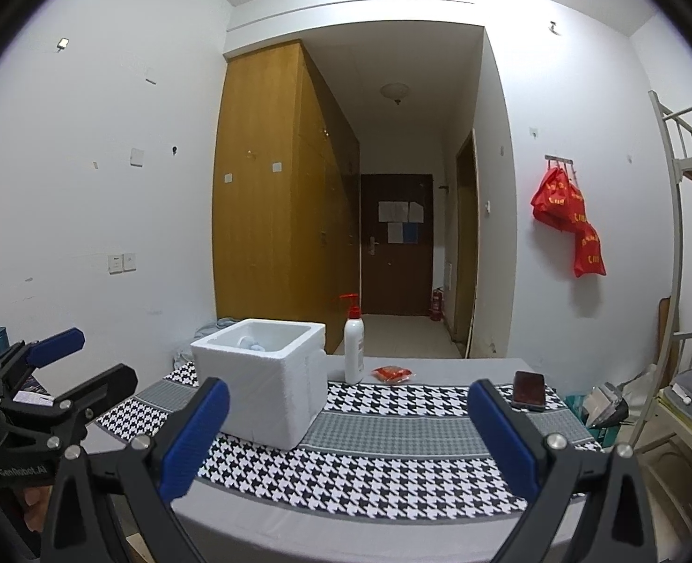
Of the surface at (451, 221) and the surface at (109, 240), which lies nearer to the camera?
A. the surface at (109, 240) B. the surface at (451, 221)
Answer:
A. the surface at (109, 240)
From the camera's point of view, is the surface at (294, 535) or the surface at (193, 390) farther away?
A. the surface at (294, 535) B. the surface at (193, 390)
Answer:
B. the surface at (193, 390)
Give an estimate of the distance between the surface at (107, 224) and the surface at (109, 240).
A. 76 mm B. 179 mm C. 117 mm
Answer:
A. 76 mm
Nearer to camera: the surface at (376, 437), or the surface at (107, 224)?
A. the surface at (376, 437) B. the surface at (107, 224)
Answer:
A. the surface at (376, 437)
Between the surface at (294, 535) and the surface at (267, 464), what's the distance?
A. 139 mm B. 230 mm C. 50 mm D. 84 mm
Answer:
A. 139 mm
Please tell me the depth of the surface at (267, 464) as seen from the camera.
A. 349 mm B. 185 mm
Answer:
A. 349 mm
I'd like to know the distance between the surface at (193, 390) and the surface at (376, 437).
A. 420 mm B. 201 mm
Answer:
A. 420 mm
